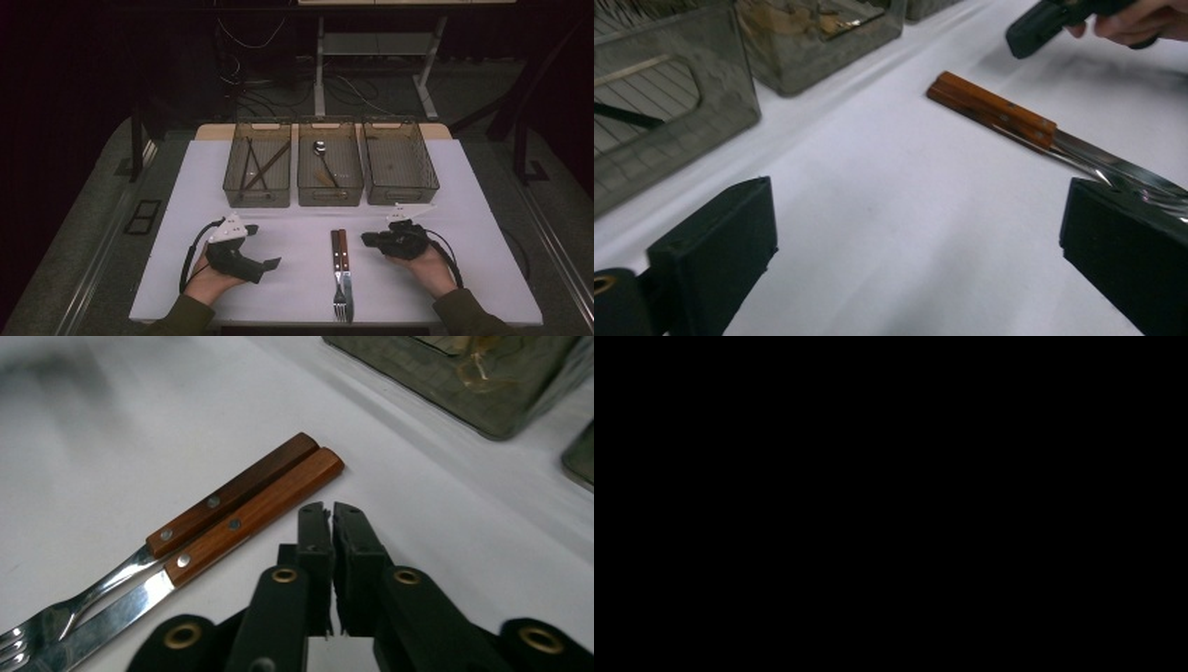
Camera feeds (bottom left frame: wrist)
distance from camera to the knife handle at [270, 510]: 14cm
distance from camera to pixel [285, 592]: 6cm
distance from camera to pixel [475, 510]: 14cm
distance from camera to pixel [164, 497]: 17cm
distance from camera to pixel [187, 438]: 19cm
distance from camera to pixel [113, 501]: 17cm
